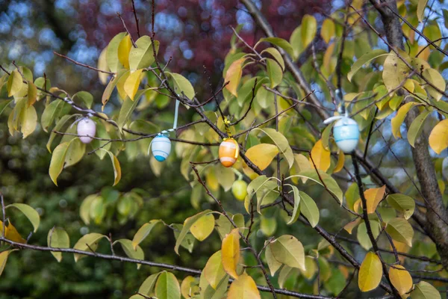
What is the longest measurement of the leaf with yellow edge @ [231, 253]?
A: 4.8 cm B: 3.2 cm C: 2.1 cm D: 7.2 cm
D
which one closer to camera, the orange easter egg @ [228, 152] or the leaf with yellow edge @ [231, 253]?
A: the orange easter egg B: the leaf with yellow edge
B
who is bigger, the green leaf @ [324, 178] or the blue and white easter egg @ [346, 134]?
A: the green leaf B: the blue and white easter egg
A
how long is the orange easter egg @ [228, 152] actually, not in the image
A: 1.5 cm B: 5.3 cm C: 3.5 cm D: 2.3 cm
B
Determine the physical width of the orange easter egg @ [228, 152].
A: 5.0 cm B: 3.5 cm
B
